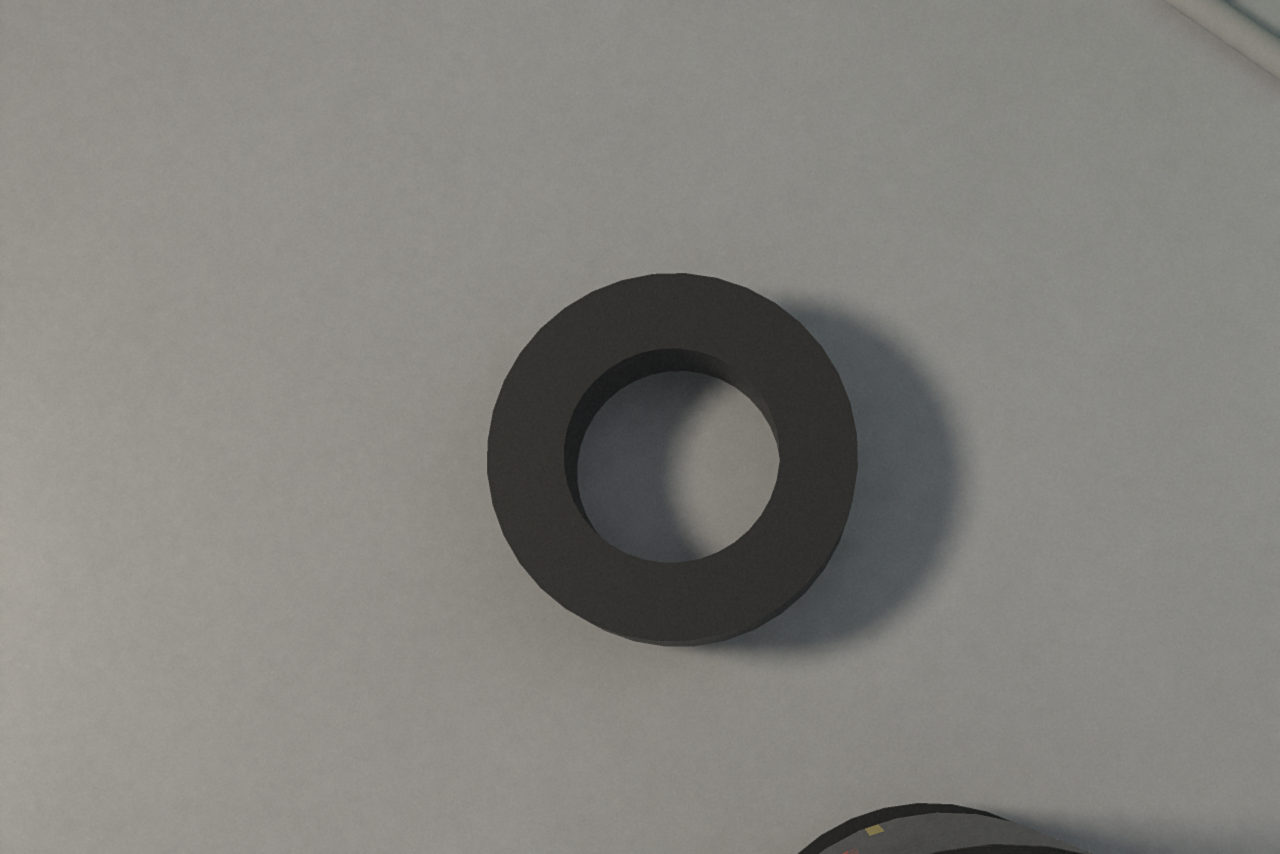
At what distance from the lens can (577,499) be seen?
30.6 centimetres

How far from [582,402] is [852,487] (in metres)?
0.042

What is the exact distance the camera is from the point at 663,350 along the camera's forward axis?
29.9 centimetres

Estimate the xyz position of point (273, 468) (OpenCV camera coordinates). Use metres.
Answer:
(-0.059, 0.007, 0.319)

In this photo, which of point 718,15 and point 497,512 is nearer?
point 497,512

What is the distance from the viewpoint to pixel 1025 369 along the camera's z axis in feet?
1.025

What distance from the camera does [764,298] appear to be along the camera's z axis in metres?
0.298

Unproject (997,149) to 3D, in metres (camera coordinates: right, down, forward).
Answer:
(0.057, -0.044, 0.318)

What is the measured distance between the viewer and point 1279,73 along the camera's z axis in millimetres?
313

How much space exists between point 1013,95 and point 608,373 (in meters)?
0.081

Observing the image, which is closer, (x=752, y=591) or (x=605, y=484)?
(x=752, y=591)

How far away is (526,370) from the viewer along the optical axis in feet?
0.981

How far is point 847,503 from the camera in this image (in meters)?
0.292

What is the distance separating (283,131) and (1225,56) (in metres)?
0.152

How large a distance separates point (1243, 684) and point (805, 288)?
90 millimetres

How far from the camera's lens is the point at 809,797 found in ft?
1.001

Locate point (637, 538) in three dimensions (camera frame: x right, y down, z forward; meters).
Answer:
(0.000, 0.017, 0.313)

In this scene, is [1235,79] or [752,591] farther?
[1235,79]

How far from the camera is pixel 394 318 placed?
0.321 m

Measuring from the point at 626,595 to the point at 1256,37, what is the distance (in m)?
0.132

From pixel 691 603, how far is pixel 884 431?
4.5 centimetres
